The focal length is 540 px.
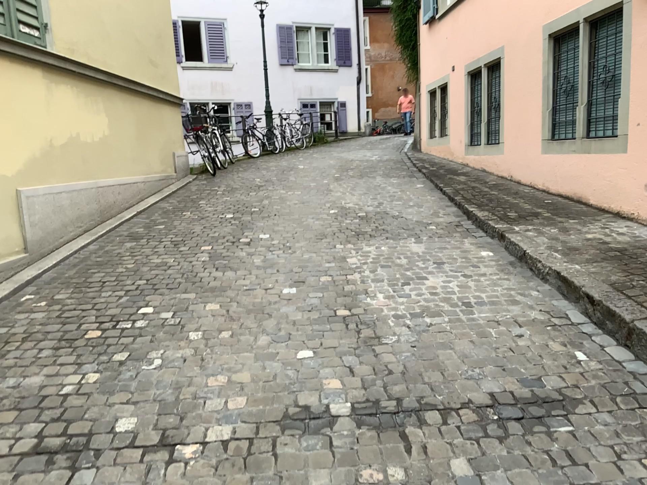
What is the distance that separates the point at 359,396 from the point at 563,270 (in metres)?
1.84

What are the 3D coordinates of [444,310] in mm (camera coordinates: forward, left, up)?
(3293, -776, -416)

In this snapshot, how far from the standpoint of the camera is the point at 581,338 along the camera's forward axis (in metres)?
2.86

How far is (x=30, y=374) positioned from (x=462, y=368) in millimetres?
2163

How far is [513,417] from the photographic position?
2.24 m

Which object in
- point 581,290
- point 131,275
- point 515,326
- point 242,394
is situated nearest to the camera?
point 242,394

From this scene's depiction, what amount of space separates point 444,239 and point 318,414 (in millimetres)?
2851

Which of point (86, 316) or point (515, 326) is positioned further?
point (86, 316)

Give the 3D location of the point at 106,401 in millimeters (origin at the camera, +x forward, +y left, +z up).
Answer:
(2449, 965, -724)

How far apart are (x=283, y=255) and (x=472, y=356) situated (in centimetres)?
211

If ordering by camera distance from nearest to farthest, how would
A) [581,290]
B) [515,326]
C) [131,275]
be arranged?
[515,326], [581,290], [131,275]

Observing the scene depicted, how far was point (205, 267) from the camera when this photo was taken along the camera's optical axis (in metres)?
4.24

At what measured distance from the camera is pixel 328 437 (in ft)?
7.09

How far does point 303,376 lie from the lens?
2619 millimetres

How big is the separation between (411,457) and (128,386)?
1376 millimetres

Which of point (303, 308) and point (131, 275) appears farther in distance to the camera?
point (131, 275)

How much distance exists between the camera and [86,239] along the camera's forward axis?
4.88m

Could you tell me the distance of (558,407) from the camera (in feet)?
7.54

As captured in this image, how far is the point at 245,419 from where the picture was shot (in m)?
2.30

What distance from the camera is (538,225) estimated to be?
190 inches

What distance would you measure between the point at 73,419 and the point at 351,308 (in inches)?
66.5

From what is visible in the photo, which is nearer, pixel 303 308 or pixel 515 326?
pixel 515 326

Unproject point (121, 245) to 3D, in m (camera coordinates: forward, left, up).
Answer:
(4.88, 1.78, -0.02)
